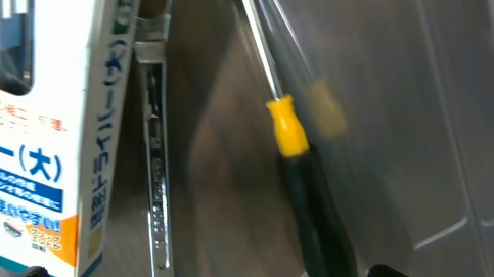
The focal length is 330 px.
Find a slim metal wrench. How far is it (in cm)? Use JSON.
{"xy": [151, 29], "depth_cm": 13.1}
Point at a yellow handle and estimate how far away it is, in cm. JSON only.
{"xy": [288, 128], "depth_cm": 13.7}
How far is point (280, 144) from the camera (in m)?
0.142
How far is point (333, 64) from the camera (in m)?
0.145
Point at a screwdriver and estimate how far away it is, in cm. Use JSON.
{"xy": [326, 249], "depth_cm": 15.2}
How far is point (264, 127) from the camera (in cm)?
15.1
